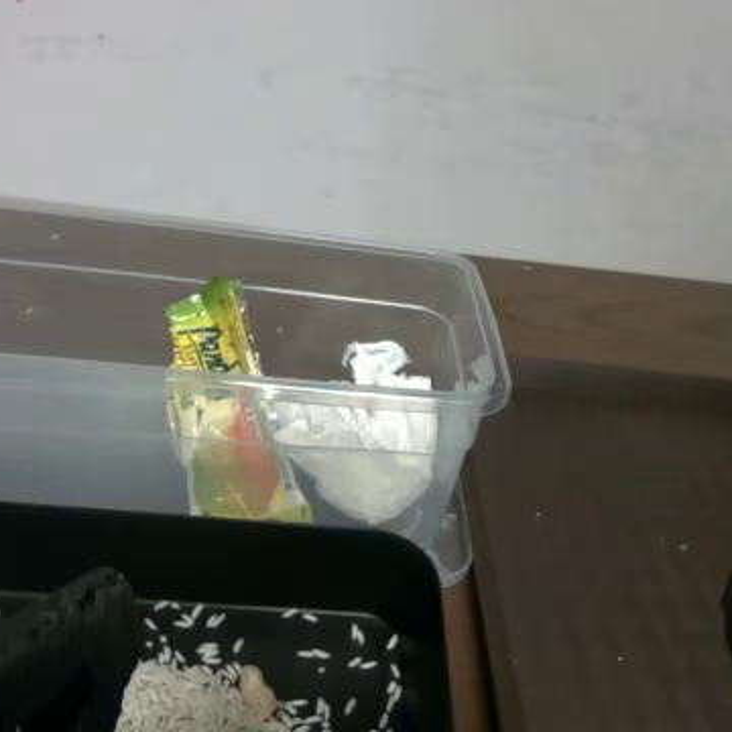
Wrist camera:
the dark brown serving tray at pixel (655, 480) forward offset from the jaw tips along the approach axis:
0.244m
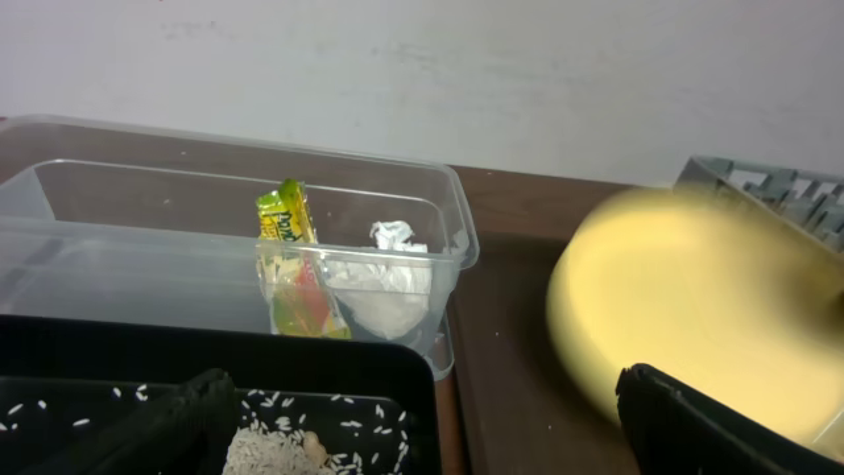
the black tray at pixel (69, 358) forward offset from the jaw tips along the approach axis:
0.118m
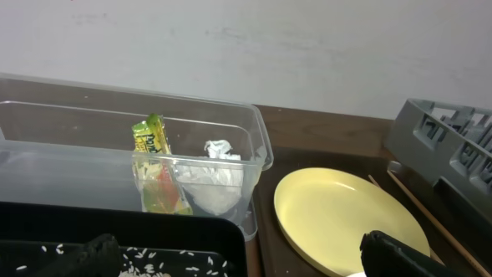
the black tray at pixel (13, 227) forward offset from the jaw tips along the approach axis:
0.118m
